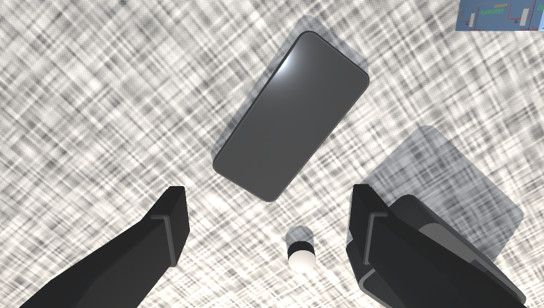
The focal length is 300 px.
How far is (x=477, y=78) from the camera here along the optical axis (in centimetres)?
27.2

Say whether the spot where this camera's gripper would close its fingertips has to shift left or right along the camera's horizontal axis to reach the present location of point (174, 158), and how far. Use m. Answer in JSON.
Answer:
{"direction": "left", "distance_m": 0.093}

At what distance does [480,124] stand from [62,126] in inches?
15.39

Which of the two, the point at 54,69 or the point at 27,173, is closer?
the point at 54,69

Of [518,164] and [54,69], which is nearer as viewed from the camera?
[54,69]

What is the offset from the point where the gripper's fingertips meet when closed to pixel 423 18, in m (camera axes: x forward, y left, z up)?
(0.123, -0.127, 0.135)

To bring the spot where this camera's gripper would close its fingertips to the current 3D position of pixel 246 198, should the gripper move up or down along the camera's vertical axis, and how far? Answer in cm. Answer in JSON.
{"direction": "down", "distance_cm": 2.2}

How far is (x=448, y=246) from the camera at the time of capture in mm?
337

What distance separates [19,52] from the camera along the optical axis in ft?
0.845

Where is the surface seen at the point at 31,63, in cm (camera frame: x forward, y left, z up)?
(26.1, 20.6, 7.8)

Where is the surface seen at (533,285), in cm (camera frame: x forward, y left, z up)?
(36.4, -31.2, -15.7)

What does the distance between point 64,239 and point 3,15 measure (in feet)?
0.725

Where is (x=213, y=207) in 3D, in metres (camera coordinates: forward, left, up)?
(0.317, 0.062, -0.055)

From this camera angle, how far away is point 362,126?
0.941ft

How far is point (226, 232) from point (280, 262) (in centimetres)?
7.2

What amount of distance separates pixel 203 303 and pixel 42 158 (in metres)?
0.235

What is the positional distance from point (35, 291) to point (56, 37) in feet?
0.960

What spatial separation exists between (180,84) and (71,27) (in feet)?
0.315

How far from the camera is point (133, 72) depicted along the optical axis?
26.5 centimetres

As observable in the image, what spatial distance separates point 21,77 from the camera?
26.5 centimetres

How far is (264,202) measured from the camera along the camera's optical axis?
315 millimetres

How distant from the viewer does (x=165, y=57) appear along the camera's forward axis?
10.27 inches

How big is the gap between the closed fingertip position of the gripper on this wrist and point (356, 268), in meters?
0.214

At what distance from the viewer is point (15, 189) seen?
1.002 feet
